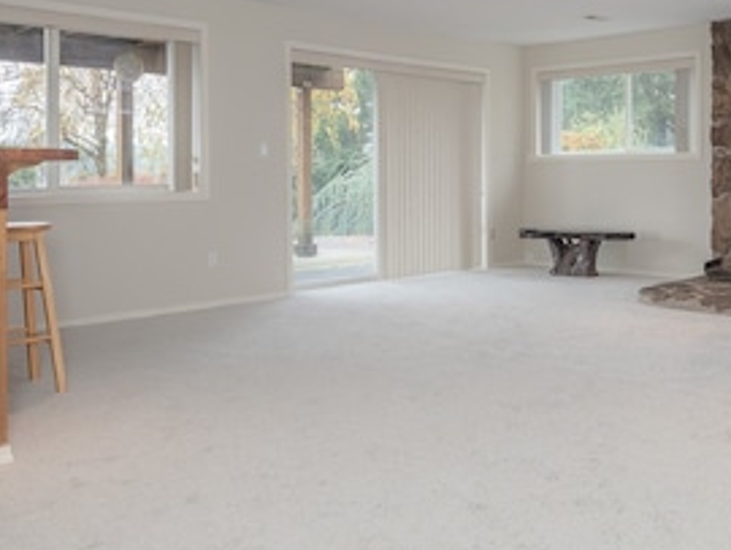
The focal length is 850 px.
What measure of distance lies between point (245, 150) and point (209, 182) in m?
0.38

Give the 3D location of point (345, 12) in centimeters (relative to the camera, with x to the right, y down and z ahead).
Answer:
(-15, -214, 676)

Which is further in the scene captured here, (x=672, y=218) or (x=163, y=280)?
(x=672, y=218)

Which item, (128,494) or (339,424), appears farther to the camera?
(339,424)

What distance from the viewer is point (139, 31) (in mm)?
6010

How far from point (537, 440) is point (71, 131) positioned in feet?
13.3

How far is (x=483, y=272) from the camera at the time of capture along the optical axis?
8.24m

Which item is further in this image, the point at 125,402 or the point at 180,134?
the point at 180,134

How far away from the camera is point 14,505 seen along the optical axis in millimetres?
2786

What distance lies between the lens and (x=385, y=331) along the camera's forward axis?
5341 millimetres

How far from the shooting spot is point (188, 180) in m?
6.41

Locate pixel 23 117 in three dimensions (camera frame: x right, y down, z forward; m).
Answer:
(-2.16, -1.03, 5.68)

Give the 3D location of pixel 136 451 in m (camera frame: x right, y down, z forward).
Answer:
(-0.79, 0.60, 3.23)

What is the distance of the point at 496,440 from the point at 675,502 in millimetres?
785

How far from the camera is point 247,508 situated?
2.67 metres

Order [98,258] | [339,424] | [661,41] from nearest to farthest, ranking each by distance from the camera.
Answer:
[339,424]
[98,258]
[661,41]

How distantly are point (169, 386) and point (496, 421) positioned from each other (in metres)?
1.59

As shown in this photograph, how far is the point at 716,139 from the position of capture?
704 centimetres

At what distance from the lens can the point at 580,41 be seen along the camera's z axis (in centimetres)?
811

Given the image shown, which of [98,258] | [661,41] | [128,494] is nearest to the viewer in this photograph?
[128,494]

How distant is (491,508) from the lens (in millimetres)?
2586

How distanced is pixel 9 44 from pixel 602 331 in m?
4.13

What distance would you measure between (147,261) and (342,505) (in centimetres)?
384
